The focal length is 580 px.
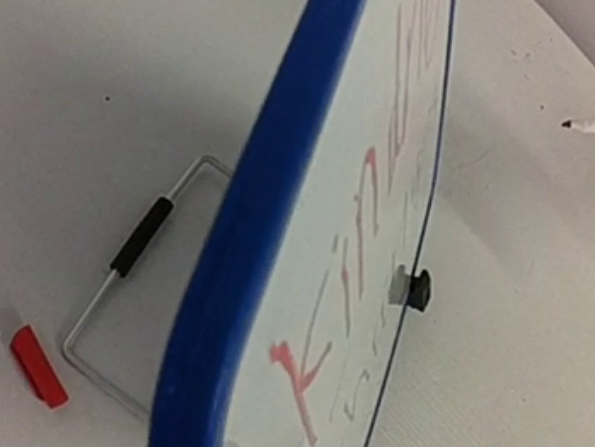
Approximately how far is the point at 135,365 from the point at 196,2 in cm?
28.2

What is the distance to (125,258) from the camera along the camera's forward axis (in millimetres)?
307

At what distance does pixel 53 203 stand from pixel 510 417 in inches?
12.96

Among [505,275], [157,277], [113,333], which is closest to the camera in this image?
[113,333]

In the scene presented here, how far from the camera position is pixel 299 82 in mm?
55

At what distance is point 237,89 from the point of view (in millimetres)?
403

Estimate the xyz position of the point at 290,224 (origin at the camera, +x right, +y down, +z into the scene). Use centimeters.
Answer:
(-0.1, 0.0, 5.2)

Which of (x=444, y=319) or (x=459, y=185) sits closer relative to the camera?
(x=444, y=319)

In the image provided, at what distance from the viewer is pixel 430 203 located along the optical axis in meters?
0.429

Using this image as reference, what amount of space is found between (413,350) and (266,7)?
0.293 m

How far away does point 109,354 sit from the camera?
0.287 meters

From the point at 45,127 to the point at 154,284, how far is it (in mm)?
119

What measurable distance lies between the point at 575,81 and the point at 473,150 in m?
0.262

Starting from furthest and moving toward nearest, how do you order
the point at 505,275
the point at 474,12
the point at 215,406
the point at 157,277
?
the point at 474,12 → the point at 505,275 → the point at 157,277 → the point at 215,406

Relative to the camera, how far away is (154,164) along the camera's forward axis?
1.142 feet

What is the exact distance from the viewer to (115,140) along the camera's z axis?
343mm

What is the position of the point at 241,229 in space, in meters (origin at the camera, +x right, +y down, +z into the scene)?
(-0.005, 0.001, 0.049)

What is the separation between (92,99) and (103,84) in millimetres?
15

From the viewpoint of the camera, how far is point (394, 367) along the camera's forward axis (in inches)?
13.94

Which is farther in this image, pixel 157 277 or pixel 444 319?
pixel 444 319

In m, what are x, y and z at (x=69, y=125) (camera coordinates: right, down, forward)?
(-0.140, -0.060, 0.334)

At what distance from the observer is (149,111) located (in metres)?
0.363

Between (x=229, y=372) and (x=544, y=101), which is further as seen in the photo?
(x=544, y=101)
